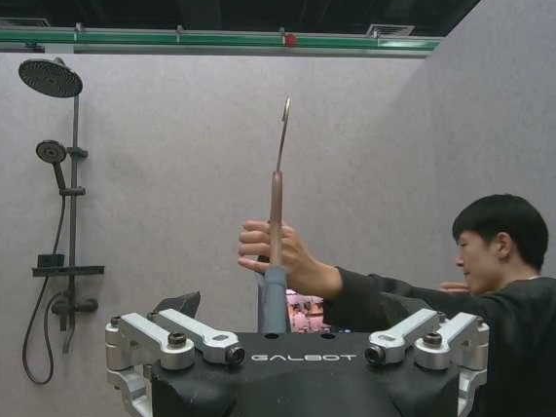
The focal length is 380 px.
* **the spot at pixel [310, 239] camera depth:** 1.90 m
* **depth of the spot at pixel [403, 100]:** 2.08 m
* **camera proximity the spot at pixel [62, 302] vs the spot at pixel [545, 32]:** the spot at pixel [545, 32]
* **estimated 3D distance, the spot at pixel [62, 302] to the spot at pixel [545, 32]:** 2.19 m
